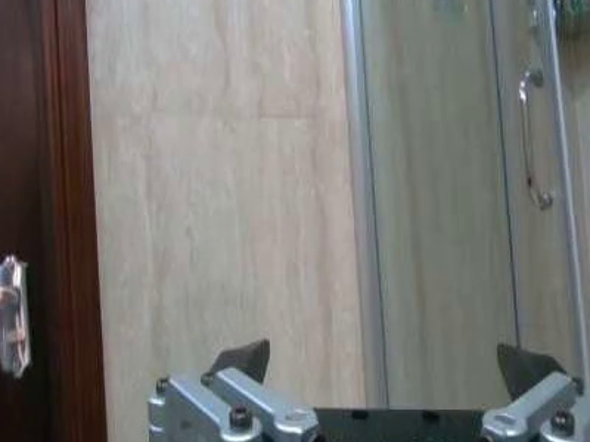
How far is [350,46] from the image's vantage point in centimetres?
104.5

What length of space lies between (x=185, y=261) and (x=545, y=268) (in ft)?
1.981

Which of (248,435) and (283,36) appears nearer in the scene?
(248,435)

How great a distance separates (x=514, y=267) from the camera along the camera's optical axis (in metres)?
0.706

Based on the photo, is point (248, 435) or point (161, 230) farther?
point (161, 230)

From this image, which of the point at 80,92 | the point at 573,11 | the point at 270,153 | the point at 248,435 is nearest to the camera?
the point at 248,435

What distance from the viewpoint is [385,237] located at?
1.003 m

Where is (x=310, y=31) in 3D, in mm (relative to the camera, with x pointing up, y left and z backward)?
(306, -36, -1022)

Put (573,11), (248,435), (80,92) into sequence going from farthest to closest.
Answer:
(573,11), (80,92), (248,435)

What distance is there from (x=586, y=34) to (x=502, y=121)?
3.098ft

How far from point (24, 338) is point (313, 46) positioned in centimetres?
66.4

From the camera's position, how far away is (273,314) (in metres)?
0.954

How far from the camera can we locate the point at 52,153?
0.810 meters

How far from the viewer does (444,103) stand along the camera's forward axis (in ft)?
2.767

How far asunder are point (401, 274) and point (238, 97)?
418 millimetres

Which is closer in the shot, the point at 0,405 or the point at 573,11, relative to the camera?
the point at 0,405

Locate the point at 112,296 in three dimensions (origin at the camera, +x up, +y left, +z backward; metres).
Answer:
(-0.092, 0.295, -0.842)

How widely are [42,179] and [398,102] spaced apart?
25.88 inches

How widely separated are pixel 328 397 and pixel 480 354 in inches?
13.21

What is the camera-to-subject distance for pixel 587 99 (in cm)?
138.8

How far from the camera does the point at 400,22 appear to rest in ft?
3.183

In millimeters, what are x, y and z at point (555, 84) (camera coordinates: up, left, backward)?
(152, -385, -659)

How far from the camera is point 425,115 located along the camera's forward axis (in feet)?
2.938
